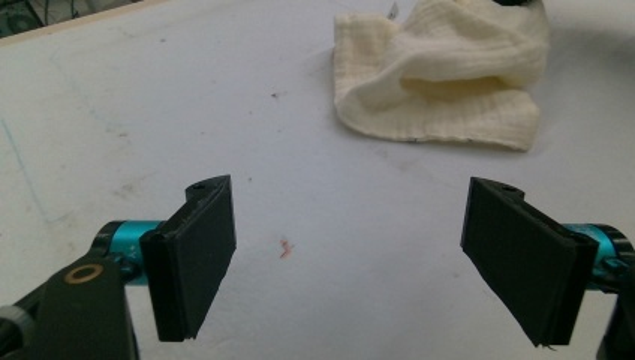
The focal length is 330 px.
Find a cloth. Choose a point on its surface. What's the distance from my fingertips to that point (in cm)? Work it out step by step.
Where the fingertips would meet: pixel (345, 201), depth ≈ 11.4 cm
Cloth: pixel (435, 72), depth ≈ 23.1 cm
Forward = object depth − fingertip depth = 23.1 − 11.4 = 11.7 cm
Right of the fingertips ≈ 7.4 cm
Down from the fingertips ≈ -8.4 cm
Straight-line distance = √(forward² + right² + down²) = √(11.7² + 7.4² + (-8.4)²) = 16.2 cm
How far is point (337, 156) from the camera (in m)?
0.217
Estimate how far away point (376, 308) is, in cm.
15.3
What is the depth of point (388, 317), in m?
0.150
